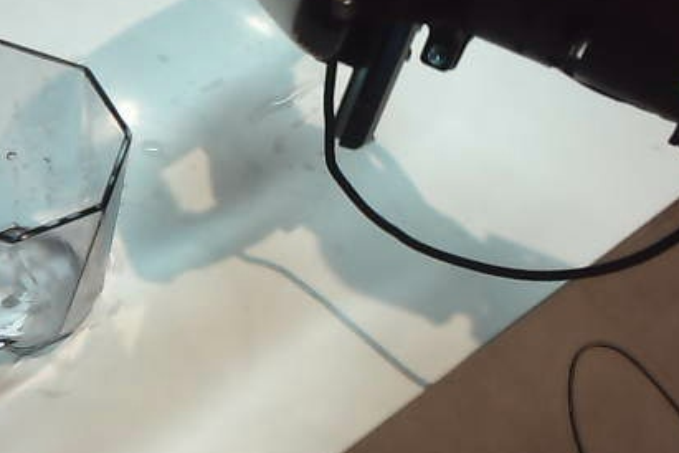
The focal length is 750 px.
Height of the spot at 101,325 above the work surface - 0 centimeters.
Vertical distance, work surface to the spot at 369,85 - 9 centimeters.
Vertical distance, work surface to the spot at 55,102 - 9 centimeters.
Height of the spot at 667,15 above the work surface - 16 centimeters.
